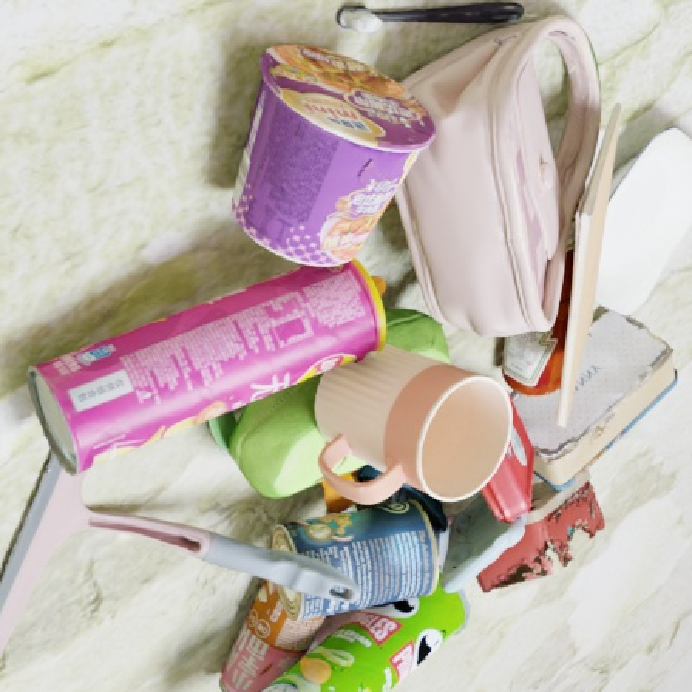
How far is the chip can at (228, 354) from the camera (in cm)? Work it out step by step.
Edges: (42, 424), (381, 299)
Physical span across the view ≈ 22.0 cm
Apparent span = √((381 - 42)² + (424 - 299)²) = 361 px
Focal length ≈ 1420 px
Depth = focal length × physical span / apparent span = 1420 × 22.0 / 361 = 86.5 cm
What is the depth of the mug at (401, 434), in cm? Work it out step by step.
Edges: (314, 417), (512, 417)
Physical span across the view ≈ 12.8 cm
Apparent span = 512 - 314 = 198 px
Depth = focal length × physical span / apparent span = 1420 × 12.8 / 198 = 91.8 cm
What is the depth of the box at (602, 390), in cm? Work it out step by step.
Edges: (536, 473), (669, 347)
Physical span across the view ≈ 16.9 cm
Apparent span = √((669 - 536)² + (473 - 347)²) = 183 px
Depth = focal length × physical span / apparent span = 1420 × 16.9 / 183 = 131.1 cm
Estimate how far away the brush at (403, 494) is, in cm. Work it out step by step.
Edges: (351, 475), (450, 529)
Physical span across the view ≈ 9.6 cm
Apparent span = √((450 - 351)² + (529 - 475)²) = 113 px
Depth = focal length × physical span / apparent span = 1420 × 9.6 / 113 = 120.6 cm
